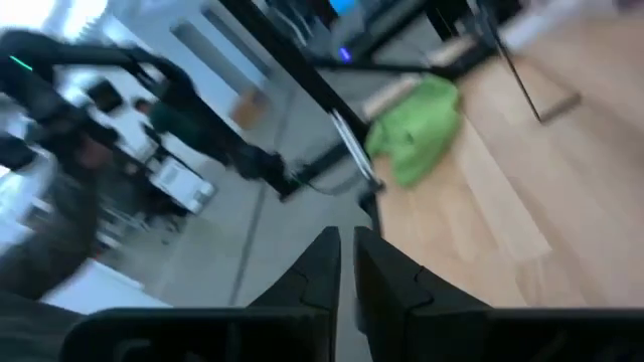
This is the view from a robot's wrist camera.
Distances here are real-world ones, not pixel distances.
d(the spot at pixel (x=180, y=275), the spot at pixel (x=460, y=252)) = 11.9ft
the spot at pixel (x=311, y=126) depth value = 11.6ft
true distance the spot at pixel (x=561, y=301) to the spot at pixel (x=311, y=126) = 10.9ft
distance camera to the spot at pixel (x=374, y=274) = 0.3ft
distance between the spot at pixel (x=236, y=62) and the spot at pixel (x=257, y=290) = 13.7ft
